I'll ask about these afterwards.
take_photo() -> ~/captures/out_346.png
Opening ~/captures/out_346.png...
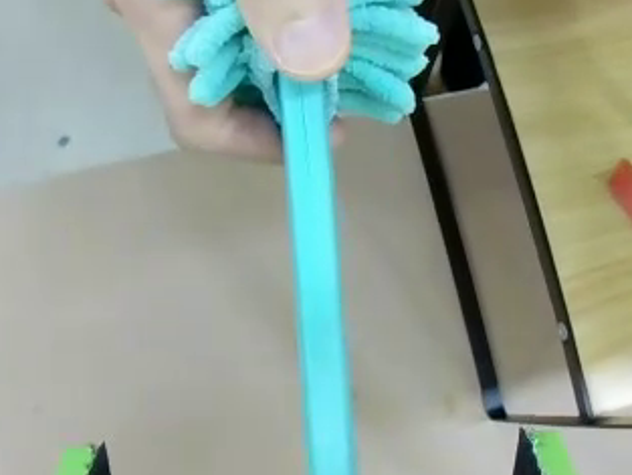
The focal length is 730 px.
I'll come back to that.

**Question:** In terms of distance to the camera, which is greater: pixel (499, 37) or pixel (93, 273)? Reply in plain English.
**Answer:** Between pixel (93, 273) and pixel (499, 37), the one that lies farther from the camera is pixel (93, 273).

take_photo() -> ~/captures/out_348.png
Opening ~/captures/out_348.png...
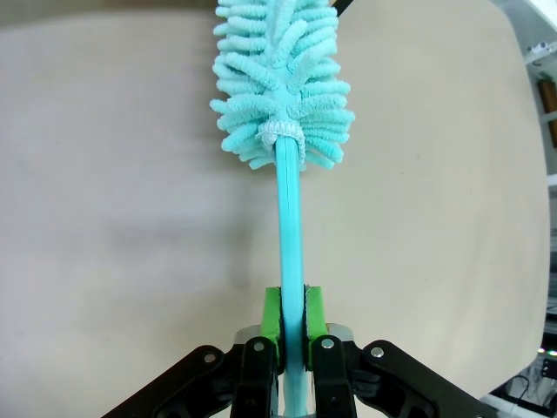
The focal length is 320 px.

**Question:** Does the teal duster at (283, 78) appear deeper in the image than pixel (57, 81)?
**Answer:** Nope.

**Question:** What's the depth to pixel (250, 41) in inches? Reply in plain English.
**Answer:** The distance from the camera to pixel (250, 41) is 5 inches.

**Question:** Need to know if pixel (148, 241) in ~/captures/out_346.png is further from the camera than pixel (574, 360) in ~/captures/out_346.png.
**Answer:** Yep.

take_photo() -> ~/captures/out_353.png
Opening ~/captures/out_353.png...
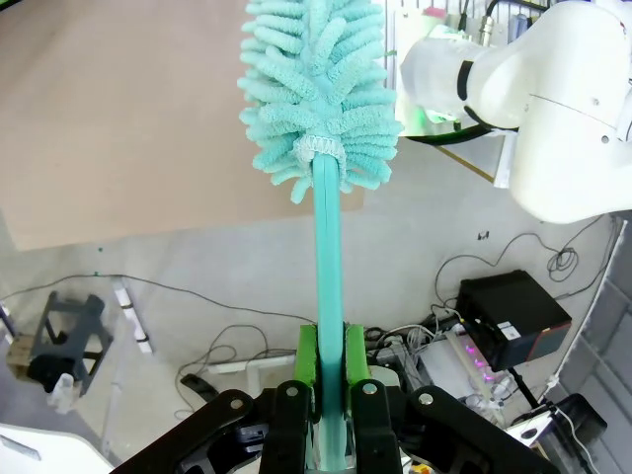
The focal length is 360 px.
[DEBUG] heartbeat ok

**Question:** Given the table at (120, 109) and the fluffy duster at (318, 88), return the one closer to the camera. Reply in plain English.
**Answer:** Of the fluffy duster at (318, 88) and the table at (120, 109), the one nearer the lens is the fluffy duster.

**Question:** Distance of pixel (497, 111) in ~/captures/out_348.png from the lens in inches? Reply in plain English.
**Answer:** From the lens, pixel (497, 111) in ~/captures/out_348.png is about 13 inches away.

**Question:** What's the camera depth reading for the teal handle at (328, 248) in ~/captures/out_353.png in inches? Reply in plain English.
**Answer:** The teal handle at (328, 248) in ~/captures/out_353.png appears at a camera distance of 5 inches.

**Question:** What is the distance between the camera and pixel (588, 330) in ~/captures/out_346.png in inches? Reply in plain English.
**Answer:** The camera's distance to pixel (588, 330) in ~/captures/out_346.png comes out to 11 inches.

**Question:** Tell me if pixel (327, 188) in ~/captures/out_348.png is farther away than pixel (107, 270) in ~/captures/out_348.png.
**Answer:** Yep.

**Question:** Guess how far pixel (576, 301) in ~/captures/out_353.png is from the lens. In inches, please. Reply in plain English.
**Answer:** Pixel (576, 301) in ~/captures/out_353.png has a depth from the camera of 89 inches.

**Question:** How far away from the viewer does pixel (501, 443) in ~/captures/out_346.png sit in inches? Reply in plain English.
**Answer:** The depth of pixel (501, 443) in ~/captures/out_346.png is 16 inches.

